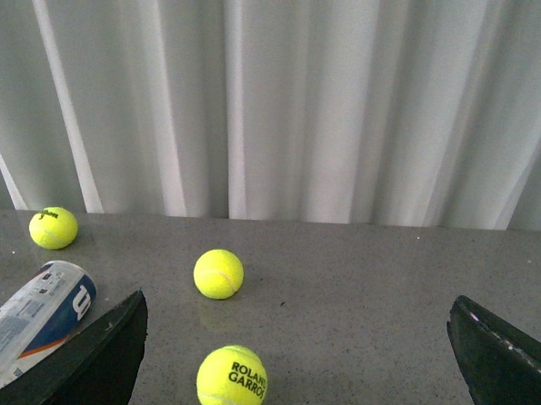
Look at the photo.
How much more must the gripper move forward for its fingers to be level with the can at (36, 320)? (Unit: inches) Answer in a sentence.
The forward offset of the can at (36, 320) from the gripper's fingertips along the tool axis is 7.7 in.
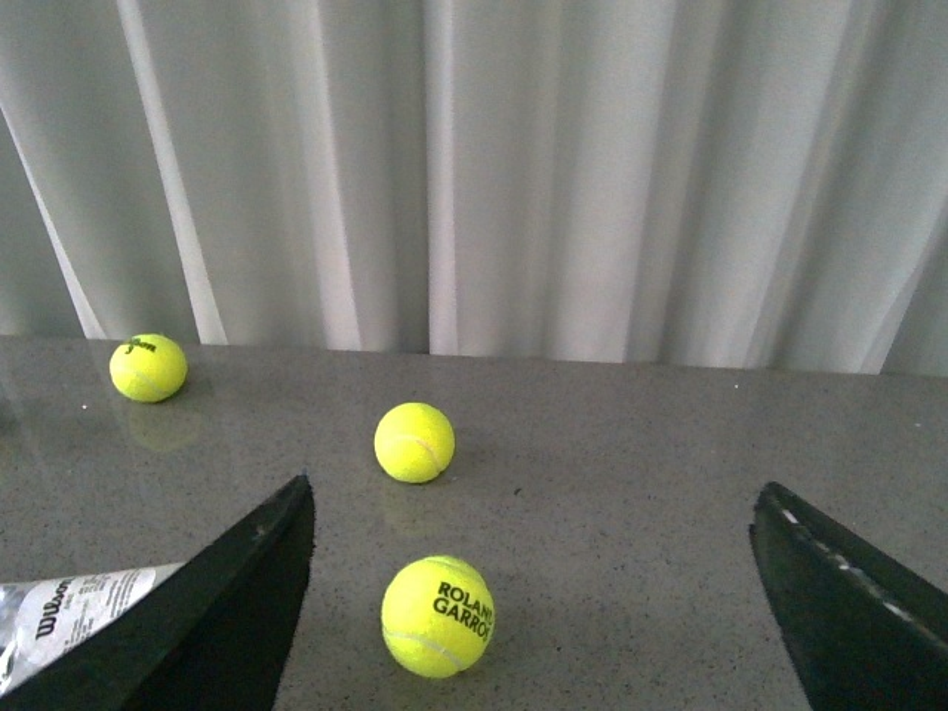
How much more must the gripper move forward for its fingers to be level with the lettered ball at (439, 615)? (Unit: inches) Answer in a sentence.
The forward offset of the lettered ball at (439, 615) from the gripper's fingertips along the tool axis is 5.1 in.
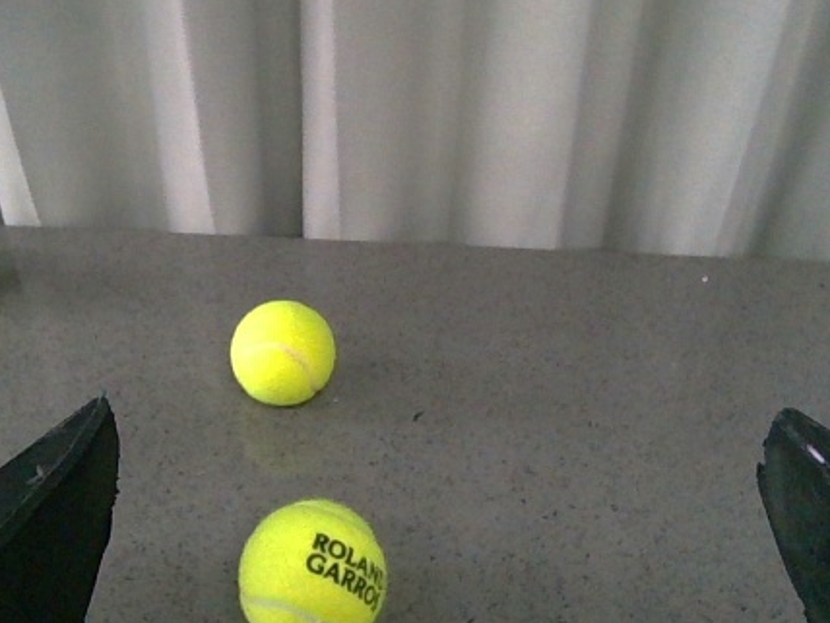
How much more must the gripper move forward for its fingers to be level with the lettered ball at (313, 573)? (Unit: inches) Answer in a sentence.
The forward offset of the lettered ball at (313, 573) from the gripper's fingertips along the tool axis is 5.2 in.
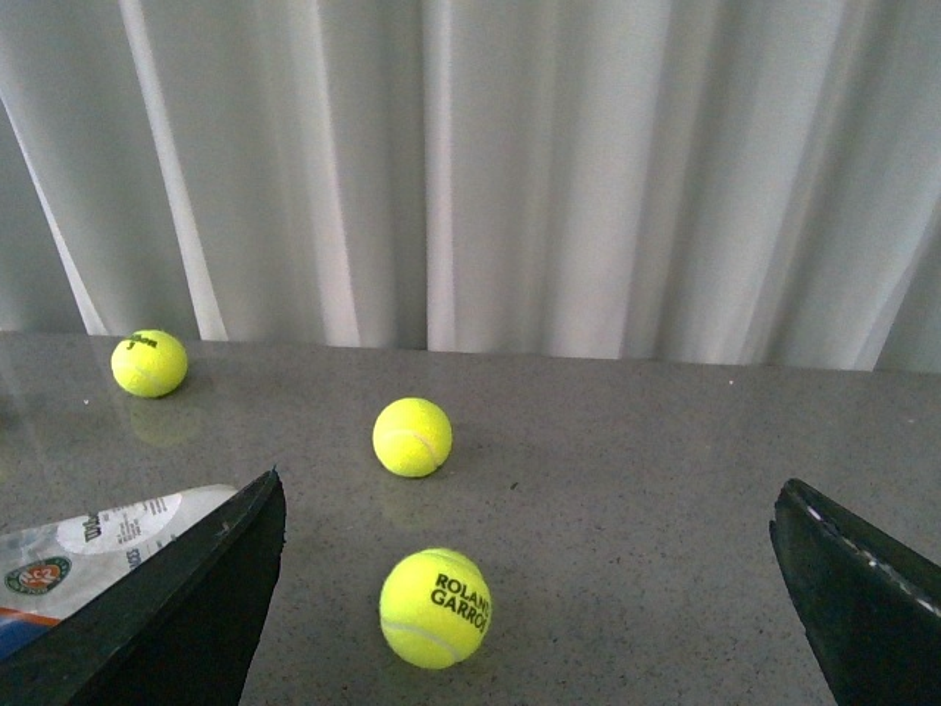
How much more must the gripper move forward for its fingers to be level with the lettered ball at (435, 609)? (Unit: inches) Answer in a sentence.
The forward offset of the lettered ball at (435, 609) from the gripper's fingertips along the tool axis is 5.2 in.
